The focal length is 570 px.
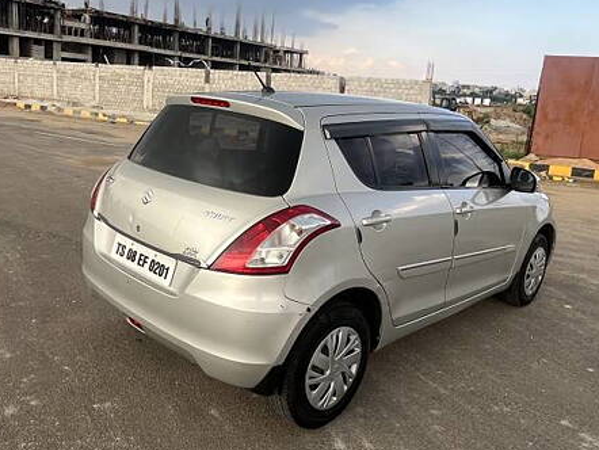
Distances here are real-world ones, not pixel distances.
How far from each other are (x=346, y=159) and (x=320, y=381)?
1.15m

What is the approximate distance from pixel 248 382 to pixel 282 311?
1.28 ft

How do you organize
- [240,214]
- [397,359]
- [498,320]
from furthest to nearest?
[498,320], [397,359], [240,214]

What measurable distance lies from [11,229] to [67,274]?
1.72 meters

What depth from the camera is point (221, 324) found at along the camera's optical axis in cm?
261

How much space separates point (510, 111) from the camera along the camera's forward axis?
43.8m

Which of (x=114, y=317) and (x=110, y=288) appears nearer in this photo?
(x=110, y=288)

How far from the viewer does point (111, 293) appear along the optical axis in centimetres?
317

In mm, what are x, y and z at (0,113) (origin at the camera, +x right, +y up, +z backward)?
(-11851, 4436, -22334)

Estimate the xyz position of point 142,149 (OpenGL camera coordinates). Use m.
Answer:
(-0.94, 0.45, -3.39)

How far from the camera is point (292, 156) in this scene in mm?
2837

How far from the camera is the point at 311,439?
9.49 feet

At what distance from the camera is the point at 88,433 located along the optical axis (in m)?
2.78

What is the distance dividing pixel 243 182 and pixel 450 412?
1.71m

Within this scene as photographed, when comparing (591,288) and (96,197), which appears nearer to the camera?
(96,197)

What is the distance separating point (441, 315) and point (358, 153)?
1.26 meters

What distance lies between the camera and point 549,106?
48.4 ft

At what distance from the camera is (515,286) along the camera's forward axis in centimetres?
465

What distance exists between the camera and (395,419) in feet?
10.2

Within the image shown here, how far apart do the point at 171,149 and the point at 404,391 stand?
6.38 ft

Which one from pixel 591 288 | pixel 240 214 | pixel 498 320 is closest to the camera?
pixel 240 214

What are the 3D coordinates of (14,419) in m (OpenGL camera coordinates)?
(-1.42, -0.97, -2.85)

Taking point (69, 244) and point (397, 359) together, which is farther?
point (69, 244)
